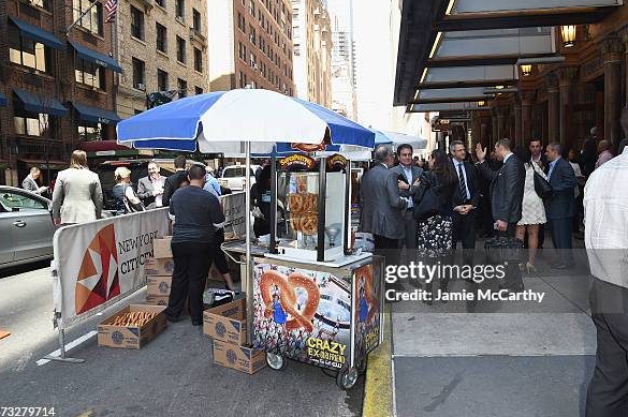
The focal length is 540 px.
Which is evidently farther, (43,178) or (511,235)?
(43,178)

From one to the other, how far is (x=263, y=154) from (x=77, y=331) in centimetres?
419

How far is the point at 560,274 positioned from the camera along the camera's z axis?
302 inches

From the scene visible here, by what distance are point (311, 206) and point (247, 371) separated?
160 cm

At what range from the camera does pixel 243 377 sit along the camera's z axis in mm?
4792

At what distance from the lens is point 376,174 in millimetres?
6641

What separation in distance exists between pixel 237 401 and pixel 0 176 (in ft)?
66.9

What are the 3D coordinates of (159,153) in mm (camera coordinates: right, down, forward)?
(-6228, -2205, 21728)

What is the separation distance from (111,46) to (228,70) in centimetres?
2389

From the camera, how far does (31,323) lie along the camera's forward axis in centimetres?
664

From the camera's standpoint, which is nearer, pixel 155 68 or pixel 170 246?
pixel 170 246

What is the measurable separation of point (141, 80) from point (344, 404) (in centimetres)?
3225

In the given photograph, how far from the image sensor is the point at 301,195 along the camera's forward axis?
489cm

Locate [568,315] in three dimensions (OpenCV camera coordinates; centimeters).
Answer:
(276, 117, 586)

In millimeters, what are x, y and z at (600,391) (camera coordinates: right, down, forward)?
(1533, 982, 2886)

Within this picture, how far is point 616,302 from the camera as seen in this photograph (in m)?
2.75

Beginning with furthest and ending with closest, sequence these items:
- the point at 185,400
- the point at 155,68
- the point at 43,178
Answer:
the point at 155,68 → the point at 43,178 → the point at 185,400

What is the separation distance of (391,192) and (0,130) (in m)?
19.9

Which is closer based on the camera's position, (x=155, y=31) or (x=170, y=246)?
(x=170, y=246)

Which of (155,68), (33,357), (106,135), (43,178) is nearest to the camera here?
(33,357)

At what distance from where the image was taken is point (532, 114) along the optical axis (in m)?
18.4

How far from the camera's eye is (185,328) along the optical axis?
618 centimetres

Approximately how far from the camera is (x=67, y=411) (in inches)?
164
